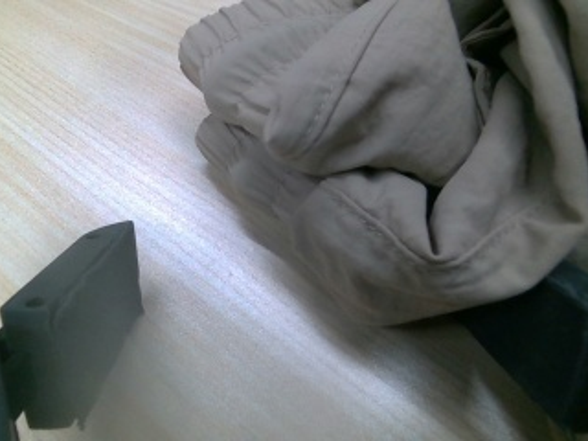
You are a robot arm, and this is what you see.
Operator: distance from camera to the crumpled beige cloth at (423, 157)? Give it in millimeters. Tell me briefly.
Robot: The crumpled beige cloth at (423, 157) is at a depth of 85mm.
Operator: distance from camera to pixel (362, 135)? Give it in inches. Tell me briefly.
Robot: The camera is separated from pixel (362, 135) by 3.3in.
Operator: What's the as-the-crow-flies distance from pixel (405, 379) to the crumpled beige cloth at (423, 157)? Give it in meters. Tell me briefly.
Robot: The actual distance between pixel (405, 379) and the crumpled beige cloth at (423, 157) is close to 0.052m.
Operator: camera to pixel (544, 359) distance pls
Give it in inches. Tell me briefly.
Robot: The camera is separated from pixel (544, 359) by 2.9in.
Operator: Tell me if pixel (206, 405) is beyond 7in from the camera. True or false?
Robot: False.
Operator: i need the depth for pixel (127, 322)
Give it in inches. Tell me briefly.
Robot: From the viewpoint of this photo, pixel (127, 322) is 3.8in away.
